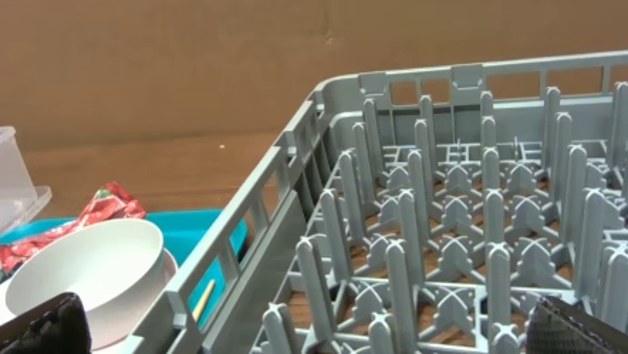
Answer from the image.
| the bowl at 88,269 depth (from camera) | 16.0 inches |
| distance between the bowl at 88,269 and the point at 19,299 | 2.4 inches |
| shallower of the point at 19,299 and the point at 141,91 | The point at 19,299 |
